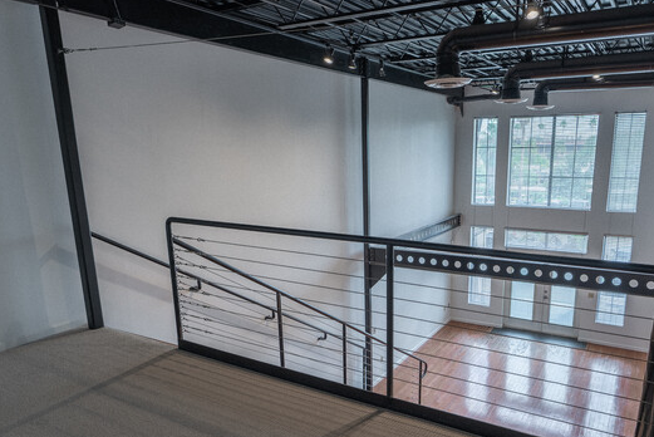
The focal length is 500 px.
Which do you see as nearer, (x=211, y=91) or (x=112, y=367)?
(x=112, y=367)

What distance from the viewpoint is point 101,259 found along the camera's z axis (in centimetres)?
435

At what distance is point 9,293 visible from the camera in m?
3.70

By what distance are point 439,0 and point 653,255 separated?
750 centimetres

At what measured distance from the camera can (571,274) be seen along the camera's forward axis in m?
2.12

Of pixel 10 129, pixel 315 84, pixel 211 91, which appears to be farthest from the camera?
pixel 315 84

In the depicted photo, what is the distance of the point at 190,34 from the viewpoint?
16.1ft

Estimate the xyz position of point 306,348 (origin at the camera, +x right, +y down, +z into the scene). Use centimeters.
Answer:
(-26, 182, 679)

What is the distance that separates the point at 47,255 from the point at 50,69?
1.37 m

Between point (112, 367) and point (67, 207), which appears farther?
point (67, 207)

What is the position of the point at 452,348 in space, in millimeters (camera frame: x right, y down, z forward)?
(2625, 2715, 9918)

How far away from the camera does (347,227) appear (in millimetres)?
7489

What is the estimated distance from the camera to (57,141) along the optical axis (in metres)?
3.97

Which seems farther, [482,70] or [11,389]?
[482,70]

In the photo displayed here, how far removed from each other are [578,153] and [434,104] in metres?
3.10

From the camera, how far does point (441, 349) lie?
32.5ft

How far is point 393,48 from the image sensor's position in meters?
7.57

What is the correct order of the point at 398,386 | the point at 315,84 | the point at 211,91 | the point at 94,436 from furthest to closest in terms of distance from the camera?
the point at 398,386 → the point at 315,84 → the point at 211,91 → the point at 94,436

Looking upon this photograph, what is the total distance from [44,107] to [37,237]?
962mm

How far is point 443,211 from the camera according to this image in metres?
11.0

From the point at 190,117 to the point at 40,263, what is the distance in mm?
1958

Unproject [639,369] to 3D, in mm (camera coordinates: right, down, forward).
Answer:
(5643, 2730, 8335)

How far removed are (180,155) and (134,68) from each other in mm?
837
